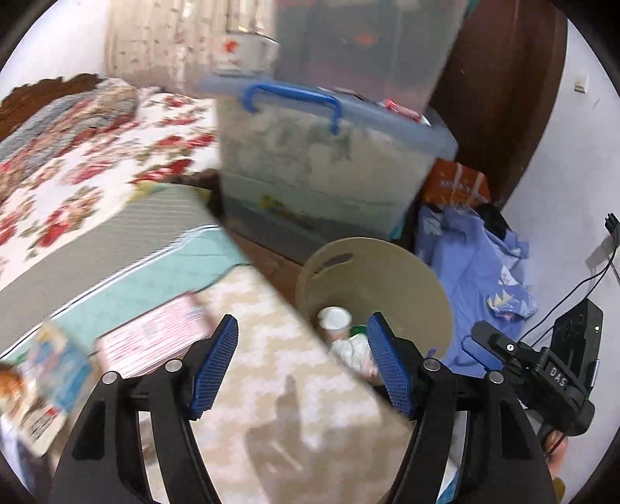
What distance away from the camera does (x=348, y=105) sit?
10.02 inches

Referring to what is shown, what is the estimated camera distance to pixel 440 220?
26.62 inches

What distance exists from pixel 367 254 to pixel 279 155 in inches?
8.71

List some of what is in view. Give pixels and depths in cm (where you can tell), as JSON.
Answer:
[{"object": "pink printed packet", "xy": [154, 337], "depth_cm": 16.9}, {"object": "white cup", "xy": [333, 318], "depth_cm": 39.0}, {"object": "colourful wrapper", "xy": [43, 380]}, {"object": "beige round trash bin", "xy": [410, 279], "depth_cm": 34.8}, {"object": "blue handle", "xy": [336, 116], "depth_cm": 26.0}, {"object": "floral quilt", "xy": [96, 147]}]

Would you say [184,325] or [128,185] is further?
[128,185]

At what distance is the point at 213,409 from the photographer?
0.520ft

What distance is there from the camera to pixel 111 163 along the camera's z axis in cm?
53.7

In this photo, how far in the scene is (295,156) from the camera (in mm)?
367

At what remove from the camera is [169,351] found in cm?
16.4

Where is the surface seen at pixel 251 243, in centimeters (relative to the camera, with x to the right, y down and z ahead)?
(-13.3, -4.3, 59.5)

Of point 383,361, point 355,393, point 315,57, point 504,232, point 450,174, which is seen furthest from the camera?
point 450,174

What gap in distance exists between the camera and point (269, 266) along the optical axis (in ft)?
1.842

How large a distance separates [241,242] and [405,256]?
40.4cm

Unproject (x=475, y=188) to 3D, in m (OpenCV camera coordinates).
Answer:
(0.744, -0.313, 0.803)

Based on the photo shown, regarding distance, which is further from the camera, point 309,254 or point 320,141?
point 309,254

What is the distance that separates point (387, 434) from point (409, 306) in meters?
0.235

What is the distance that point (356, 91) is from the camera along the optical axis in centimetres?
31.4

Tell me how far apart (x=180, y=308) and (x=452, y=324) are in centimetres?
32.4
